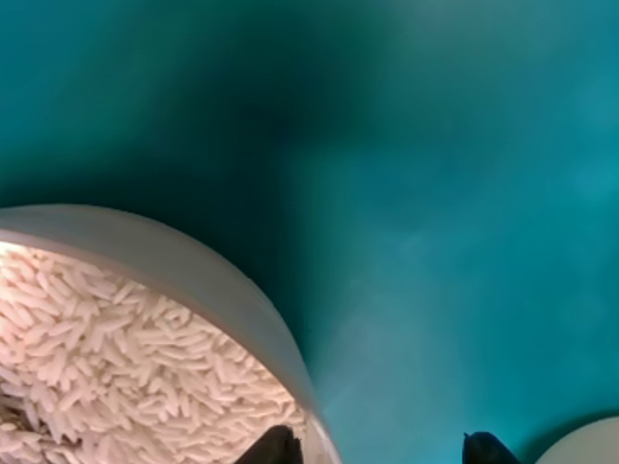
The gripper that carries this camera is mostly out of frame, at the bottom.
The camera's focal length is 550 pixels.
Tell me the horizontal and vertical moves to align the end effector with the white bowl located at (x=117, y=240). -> Roughly 5 centimetres to the left and 3 centimetres up.
